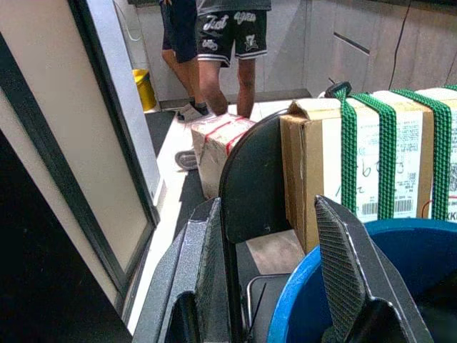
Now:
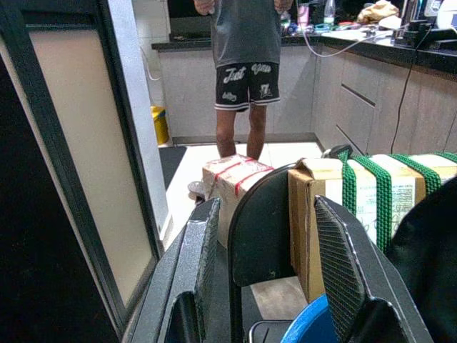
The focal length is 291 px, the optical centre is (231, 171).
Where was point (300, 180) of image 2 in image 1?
[294, 123]
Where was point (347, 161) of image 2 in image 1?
[346, 99]
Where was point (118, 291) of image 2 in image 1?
[117, 261]
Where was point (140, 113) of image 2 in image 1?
[119, 72]
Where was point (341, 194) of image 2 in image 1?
[340, 134]
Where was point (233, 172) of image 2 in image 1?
[223, 132]
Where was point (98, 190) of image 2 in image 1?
[81, 157]
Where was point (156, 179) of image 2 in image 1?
[144, 143]
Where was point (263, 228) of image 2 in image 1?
[256, 181]
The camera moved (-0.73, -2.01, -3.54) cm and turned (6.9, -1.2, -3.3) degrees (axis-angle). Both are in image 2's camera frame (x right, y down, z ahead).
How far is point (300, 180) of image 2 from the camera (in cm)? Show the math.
In image 1: (294, 123)
Lens distortion: small
Without the rotation = (294, 123) rotated by (-6.9, 1.2, 3.3) degrees = (301, 162)
Disparity in y = 162 - 180 = -18 px
Pixels from centre = 162 - 171 = -9 px
Depth = (focal length * move down - pixels from centre * move ahead) / disparity = (291 * (-2.01) - (-9) * (-3.54)) / (-18) = (-584.91 - 31.86) / (-18) = -616.77 / (-18) = 34.3 cm
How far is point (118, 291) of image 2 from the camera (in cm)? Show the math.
In image 1: (117, 261)
Lens distortion: small
Without the rotation = (117, 261) rotated by (-6.9, 1.2, 3.3) degrees = (113, 293)
Disparity in x = 113 - 118 = -5 px, too small to triangulate
Depth: about 87.5 cm
